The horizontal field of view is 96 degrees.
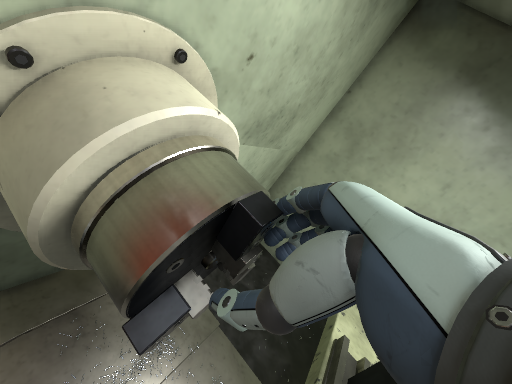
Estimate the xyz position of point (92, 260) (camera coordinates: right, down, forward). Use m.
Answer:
(-0.111, 0.046, 0.156)

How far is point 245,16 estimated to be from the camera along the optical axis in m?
0.243

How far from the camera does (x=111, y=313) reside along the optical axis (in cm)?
31.8

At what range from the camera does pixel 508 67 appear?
49.0cm

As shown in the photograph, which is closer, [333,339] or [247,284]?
[333,339]

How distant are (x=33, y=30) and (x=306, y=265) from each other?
0.201 m

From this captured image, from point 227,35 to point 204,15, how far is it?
0.120ft

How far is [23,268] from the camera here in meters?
0.270

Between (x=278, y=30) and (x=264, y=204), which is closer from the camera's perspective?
(x=264, y=204)

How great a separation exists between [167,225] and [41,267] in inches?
10.85

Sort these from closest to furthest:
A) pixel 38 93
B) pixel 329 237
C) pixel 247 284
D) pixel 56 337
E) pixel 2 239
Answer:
pixel 329 237, pixel 38 93, pixel 2 239, pixel 56 337, pixel 247 284

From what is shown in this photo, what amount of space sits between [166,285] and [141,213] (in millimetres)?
66

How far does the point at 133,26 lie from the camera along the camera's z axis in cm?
17.1

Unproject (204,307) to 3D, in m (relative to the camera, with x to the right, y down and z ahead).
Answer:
(-0.039, 0.087, 0.173)

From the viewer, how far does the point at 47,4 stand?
5.47 inches

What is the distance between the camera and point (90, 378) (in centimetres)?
25.9

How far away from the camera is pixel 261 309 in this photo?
88mm

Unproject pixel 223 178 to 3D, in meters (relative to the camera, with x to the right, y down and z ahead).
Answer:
(-0.023, -0.010, 0.163)

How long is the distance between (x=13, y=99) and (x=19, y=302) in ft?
0.832

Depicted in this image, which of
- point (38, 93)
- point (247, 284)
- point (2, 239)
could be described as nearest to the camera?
point (38, 93)

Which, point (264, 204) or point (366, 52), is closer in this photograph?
point (264, 204)

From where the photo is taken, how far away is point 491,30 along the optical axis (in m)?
0.496

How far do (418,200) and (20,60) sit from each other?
727mm
